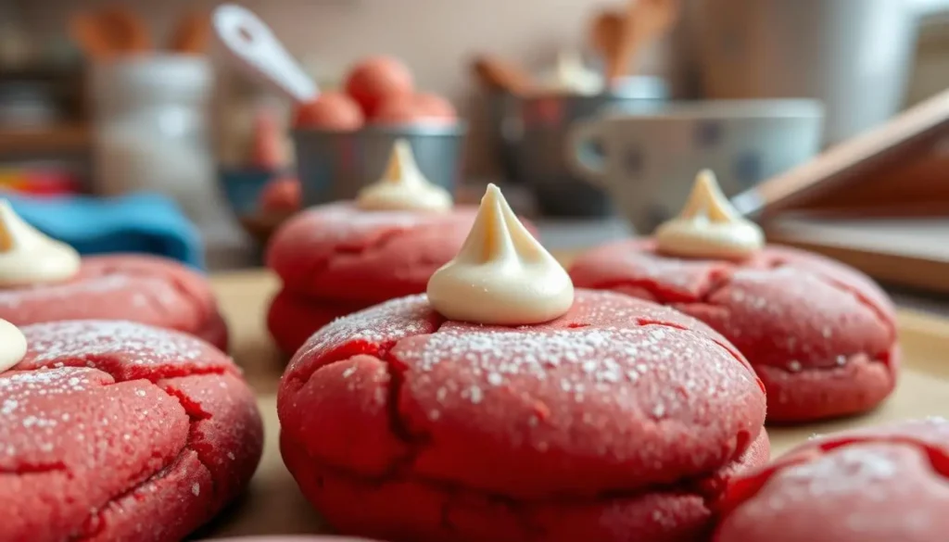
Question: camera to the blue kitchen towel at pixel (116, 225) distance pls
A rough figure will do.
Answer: 23 inches

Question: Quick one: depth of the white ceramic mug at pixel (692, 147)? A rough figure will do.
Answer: 24 inches

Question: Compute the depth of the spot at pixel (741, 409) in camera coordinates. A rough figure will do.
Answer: 15 inches

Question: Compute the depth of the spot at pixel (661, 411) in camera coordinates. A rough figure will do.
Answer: 14 inches

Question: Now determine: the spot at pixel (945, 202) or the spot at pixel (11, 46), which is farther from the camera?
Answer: the spot at pixel (11, 46)

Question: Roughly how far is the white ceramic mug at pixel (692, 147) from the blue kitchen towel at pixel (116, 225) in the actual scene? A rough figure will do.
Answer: 10 inches

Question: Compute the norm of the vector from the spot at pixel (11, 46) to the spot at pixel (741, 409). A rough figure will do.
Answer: 24 inches

